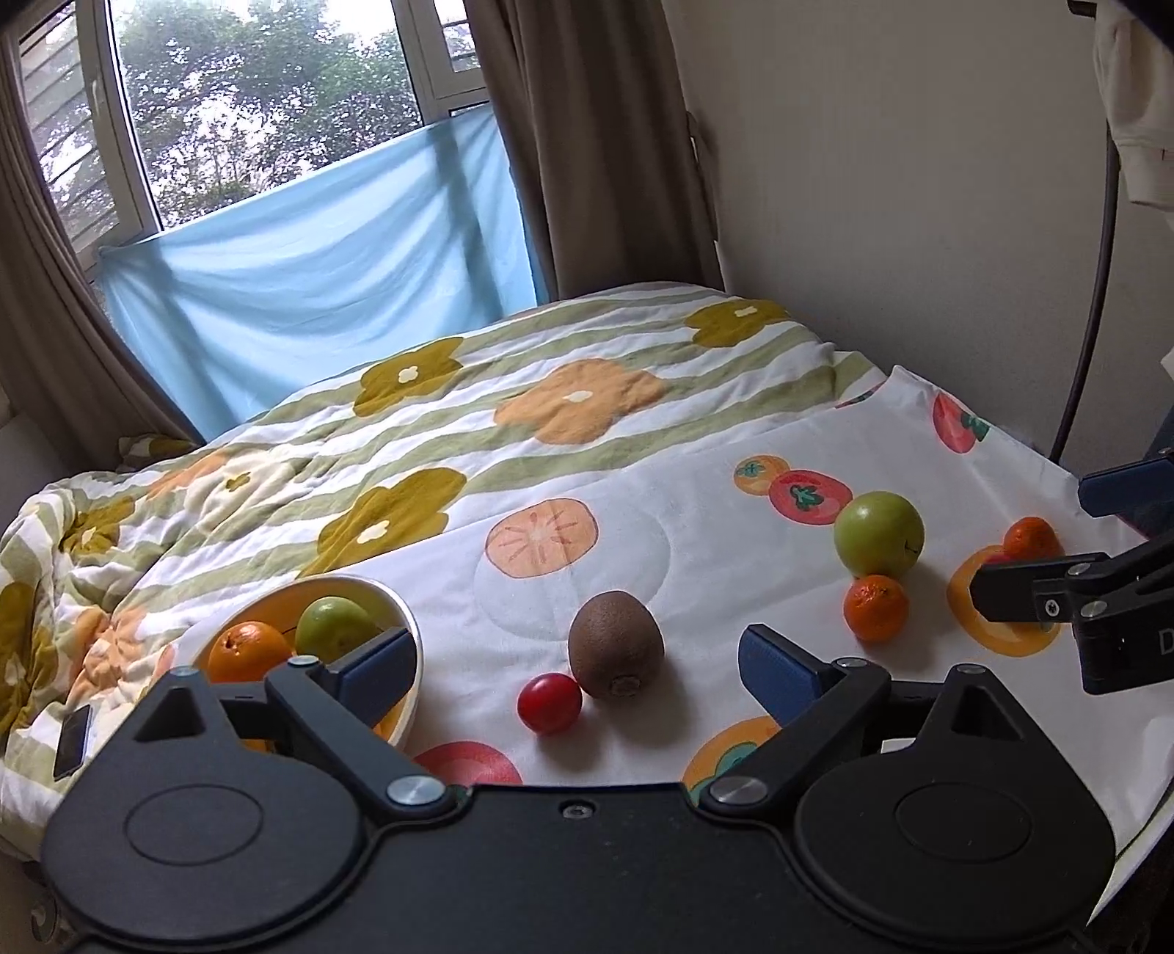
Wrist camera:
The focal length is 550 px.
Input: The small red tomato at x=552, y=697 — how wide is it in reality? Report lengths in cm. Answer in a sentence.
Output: The width of the small red tomato at x=552, y=697 is 3 centimeters.
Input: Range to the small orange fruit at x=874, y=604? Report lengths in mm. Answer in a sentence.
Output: Seen from the camera, the small orange fruit at x=874, y=604 lies at a depth of 253 millimeters.
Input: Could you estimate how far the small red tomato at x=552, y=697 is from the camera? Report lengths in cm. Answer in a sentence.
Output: Seen from the camera, the small red tomato at x=552, y=697 lies at a depth of 26 centimeters.
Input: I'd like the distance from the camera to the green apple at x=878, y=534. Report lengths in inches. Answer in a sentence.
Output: The range from the camera to the green apple at x=878, y=534 is 11 inches.
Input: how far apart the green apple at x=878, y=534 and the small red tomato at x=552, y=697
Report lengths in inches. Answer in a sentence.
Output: The small red tomato at x=552, y=697 lies at a distance from the green apple at x=878, y=534 of about 8 inches.
